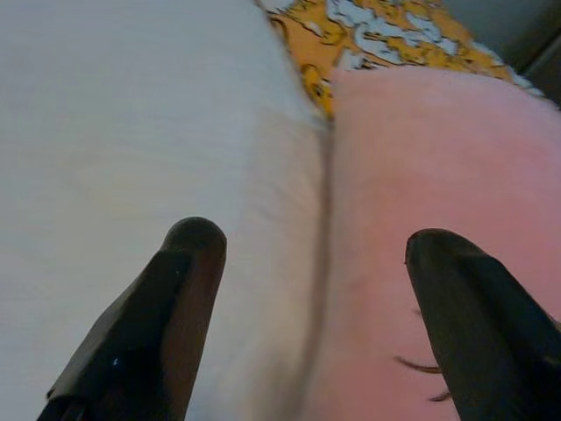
1. In terms of distance from the camera, by what margin does pixel <287, 310> exceed the pillow at pixel <421, 202>?
Options: 1.8 inches | 1.3 inches
1.8 inches
2. Depth-wise, pixel <45, 300> or pixel <173, 269>: which comes first?
Options: pixel <45, 300> | pixel <173, 269>
pixel <173, 269>
3. Could you figure out which of pixel <94, 271> and pixel <184, 114> is farther away?
Options: pixel <94, 271> | pixel <184, 114>
pixel <184, 114>
